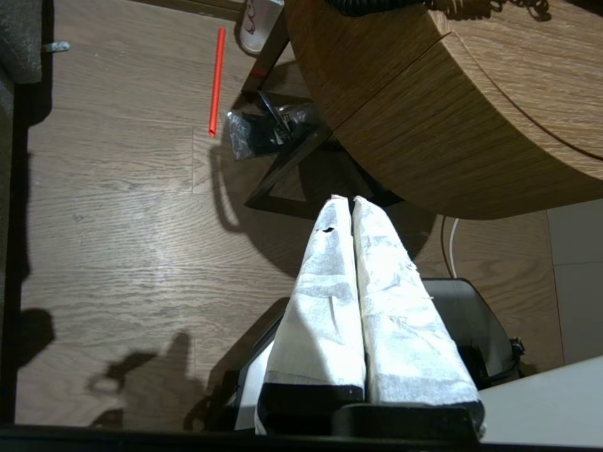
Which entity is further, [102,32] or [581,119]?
[102,32]

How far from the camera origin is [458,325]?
0.625 m

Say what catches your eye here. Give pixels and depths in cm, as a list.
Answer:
- red stick (216, 82): 81.8 cm

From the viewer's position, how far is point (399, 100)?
28.9cm

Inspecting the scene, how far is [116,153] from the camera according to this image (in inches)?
28.79

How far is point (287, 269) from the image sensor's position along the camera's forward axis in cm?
81.2

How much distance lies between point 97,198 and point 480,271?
831 mm

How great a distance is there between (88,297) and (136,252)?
0.343 feet

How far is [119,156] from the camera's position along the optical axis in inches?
28.84

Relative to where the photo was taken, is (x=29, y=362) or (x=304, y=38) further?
(x=29, y=362)

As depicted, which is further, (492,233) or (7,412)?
(492,233)

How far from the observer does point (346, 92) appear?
0.328 m

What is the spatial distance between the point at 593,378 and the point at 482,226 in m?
0.787

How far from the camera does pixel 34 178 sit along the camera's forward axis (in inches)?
26.85

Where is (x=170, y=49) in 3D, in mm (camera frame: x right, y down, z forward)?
(-253, -343, 797)

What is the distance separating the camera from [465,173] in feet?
1.026

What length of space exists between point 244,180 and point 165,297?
266 millimetres

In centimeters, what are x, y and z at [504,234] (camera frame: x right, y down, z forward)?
(50.9, 2.2, 100.4)
